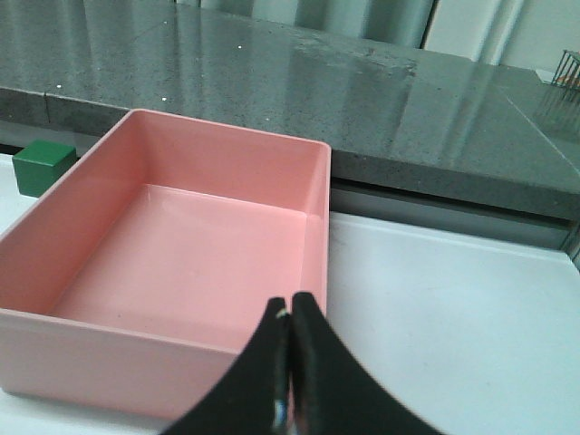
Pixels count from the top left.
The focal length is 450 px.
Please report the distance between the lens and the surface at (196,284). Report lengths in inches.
Depth: 17.5 in.
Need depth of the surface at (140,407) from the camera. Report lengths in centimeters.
Close to 32.1 cm.
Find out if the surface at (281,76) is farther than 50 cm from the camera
yes
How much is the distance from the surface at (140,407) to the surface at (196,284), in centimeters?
Close to 14.1 cm.
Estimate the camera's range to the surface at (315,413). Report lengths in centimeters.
Somewhere near 6.6 cm.
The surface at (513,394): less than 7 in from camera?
no
